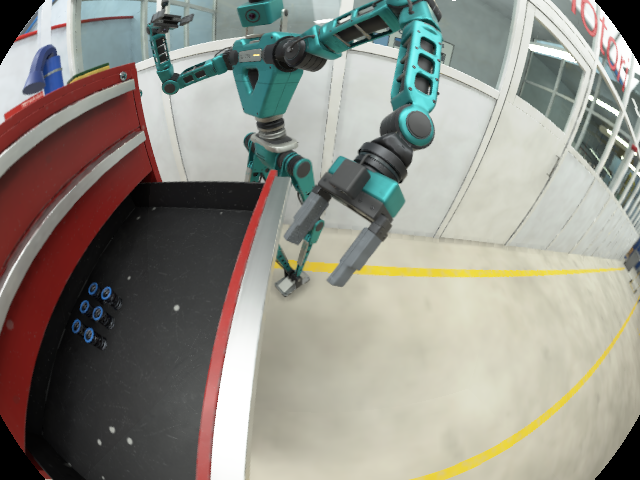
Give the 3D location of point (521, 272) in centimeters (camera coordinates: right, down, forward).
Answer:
(208.8, 33.7, 158.1)

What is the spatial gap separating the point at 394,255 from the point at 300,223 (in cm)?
144.1

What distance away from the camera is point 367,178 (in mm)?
233

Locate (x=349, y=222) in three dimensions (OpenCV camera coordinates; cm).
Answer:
(22.9, -13.6, 169.0)

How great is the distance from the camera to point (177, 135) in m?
1.134

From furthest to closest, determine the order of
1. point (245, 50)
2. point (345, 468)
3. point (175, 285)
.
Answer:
point (345, 468) > point (245, 50) > point (175, 285)

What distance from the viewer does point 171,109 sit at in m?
0.990

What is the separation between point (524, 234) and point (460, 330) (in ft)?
5.237

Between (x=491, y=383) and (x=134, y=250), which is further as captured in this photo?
(x=491, y=383)

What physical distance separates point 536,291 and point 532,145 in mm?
1435

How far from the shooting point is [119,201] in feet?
1.092

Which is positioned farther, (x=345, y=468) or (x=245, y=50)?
(x=345, y=468)

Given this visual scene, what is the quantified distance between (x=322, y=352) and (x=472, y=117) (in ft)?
5.479

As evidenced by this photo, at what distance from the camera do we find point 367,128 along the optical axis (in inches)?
45.19

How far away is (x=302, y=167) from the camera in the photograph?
2.423ft

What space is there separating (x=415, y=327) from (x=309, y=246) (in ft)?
2.698

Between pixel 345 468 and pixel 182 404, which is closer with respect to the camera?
pixel 182 404

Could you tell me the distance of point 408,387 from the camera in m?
0.938

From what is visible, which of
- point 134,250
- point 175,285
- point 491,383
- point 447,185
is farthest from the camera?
point 447,185

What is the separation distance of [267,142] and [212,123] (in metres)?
0.683

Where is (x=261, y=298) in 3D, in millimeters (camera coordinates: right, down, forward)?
(-70, 70, 251)

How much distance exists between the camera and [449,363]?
1025mm

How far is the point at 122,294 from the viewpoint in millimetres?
316
